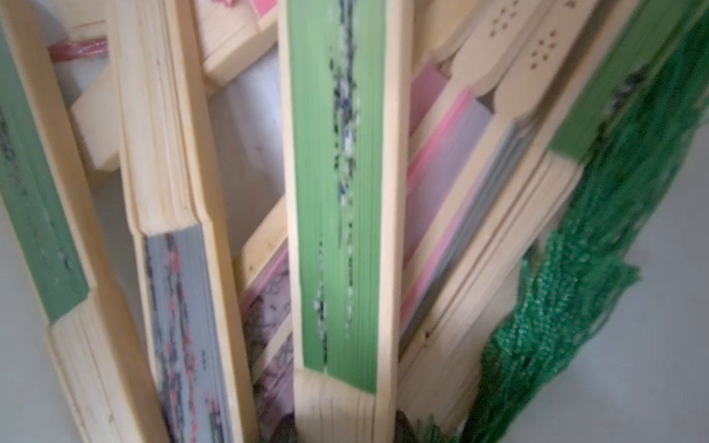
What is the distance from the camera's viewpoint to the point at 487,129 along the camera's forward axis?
8.2cm

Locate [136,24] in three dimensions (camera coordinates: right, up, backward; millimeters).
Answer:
(-63, 52, -95)

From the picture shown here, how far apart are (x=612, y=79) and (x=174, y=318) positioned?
0.409ft

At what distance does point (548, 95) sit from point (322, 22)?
0.05m

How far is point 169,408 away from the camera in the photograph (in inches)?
3.65

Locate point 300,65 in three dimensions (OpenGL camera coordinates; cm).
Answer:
(-1.3, 3.3, -7.7)

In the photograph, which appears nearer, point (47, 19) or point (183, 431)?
point (183, 431)

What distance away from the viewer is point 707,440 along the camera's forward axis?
95 millimetres

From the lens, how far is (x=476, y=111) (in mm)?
82

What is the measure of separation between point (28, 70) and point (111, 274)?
65 mm

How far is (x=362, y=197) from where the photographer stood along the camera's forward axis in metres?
0.07

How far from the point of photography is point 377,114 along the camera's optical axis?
0.07 m

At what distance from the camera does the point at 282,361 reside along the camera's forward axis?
0.09 m

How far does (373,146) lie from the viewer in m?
0.07

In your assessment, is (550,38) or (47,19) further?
(47,19)

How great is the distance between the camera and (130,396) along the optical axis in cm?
9.0

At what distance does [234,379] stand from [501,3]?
111 millimetres

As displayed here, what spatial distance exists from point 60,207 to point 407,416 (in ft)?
0.39

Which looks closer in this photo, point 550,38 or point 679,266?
point 550,38

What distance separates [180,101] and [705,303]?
165 mm

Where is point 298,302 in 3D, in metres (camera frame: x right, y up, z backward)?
(-0.014, -0.019, -0.082)
